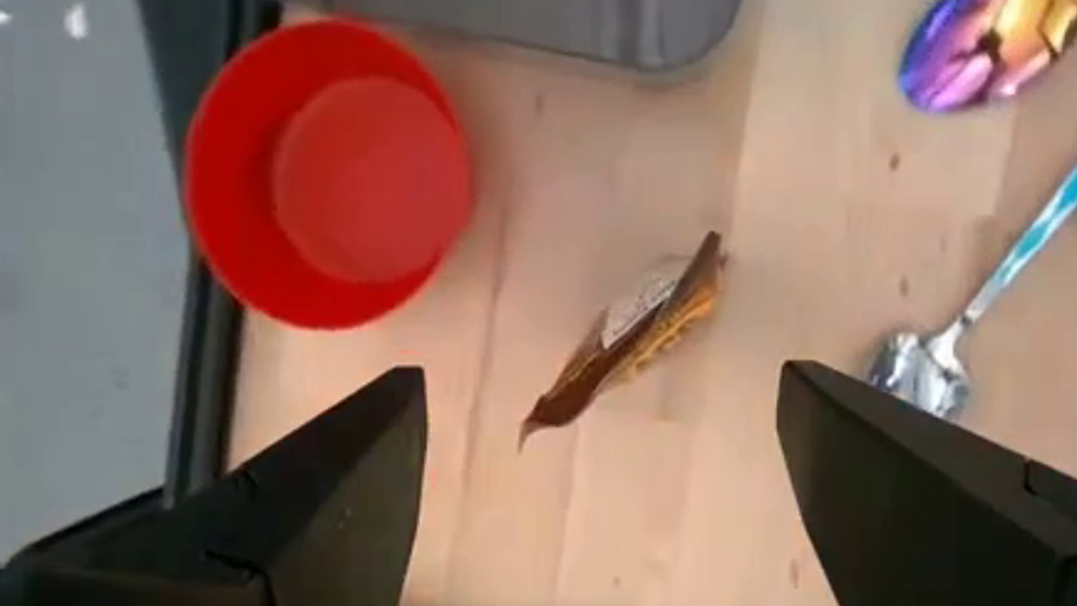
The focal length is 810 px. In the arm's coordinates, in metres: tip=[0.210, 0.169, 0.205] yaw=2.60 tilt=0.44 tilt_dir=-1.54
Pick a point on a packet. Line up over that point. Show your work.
Packet: pixel (636, 321)
Where the gripper would land: (684, 305)
Offset right in the image ≈ -0.019 m
Offset up in the image ≈ -0.006 m
Image right, in the arm's axes = (cos(yaw), sin(yaw)) = (cos(2.60), sin(2.60)) = (-0.857, 0.516)
Image up, in the arm's axes = (-sin(yaw), cos(yaw)) = (-0.516, -0.857)
Move = offset right × image right + offset up × image up = -0.019 × (-0.857, 0.516) + (-0.006) × (-0.516, -0.857) = (0.019, -0.005) m
New position = tip + move = (0.210, 0.169) + (0.019, -0.005) = (0.229, 0.164) m
Length of the move = √(0.019² + (-0.005)²) = 0.01965 m
Lined up to begin with (within 0.02 m)? 0.01965 < 0.02, so yes
